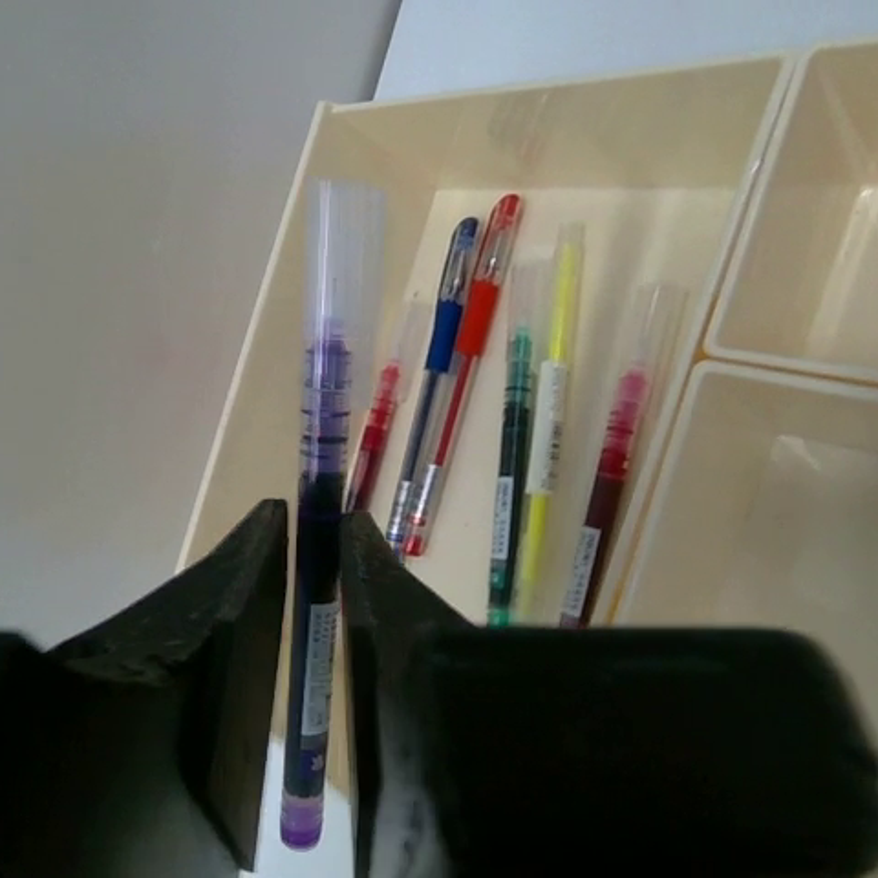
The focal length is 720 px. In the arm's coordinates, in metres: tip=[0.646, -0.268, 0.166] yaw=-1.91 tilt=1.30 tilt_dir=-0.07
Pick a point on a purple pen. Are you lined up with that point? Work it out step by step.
Purple pen: at (321, 480)
Spot straight below the gripper: (589, 580)
Gap right in the image: about 0.014 m (measured in the arm's xy plane; from this camera angle, the point appears left of the landing spot)
Gap up in the image: about 0.005 m
Image right, in the arm's axes = (cos(yaw), sin(yaw)) = (cos(-1.91), sin(-1.91)) = (-0.333, -0.943)
Image up, in the arm's axes = (-sin(yaw), cos(yaw)) = (0.943, -0.333)
Move = gap right * image right + gap up * image up = 0.014 * (-0.333, -0.943) + 0.005 * (0.943, -0.333) = (0.000, -0.015) m
Goal = tip + move = (0.646, -0.268) + (0.000, -0.015) = (0.646, -0.283) m
Distance to move = sqrt(0.000^2 + (-0.015)^2) = 0.015 m
Lined up (within 0.02 m)? 0.015 < 0.02, so yes
